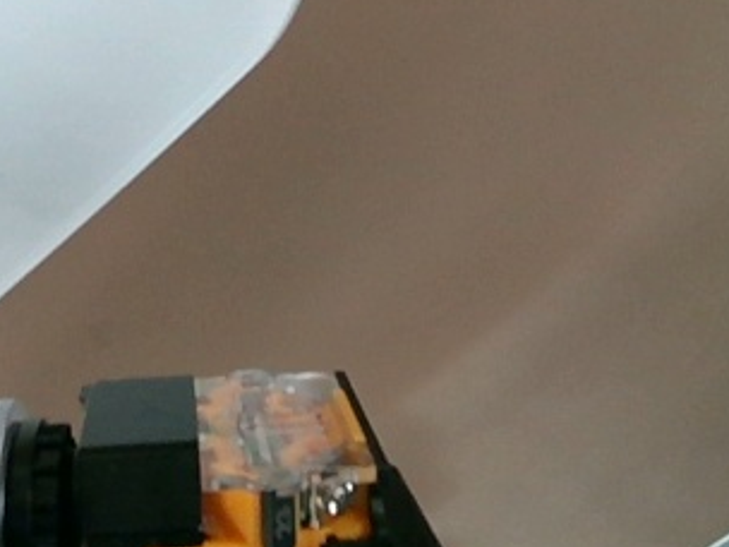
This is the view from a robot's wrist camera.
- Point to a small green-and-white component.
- I can't spot any small green-and-white component.
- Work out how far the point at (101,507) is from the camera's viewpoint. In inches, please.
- The camera is 5.0in from the point at (101,507).
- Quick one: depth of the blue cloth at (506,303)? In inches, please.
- I don't see the blue cloth anywhere in the frame.
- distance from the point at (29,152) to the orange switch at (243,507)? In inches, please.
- I'd say 7.7in.
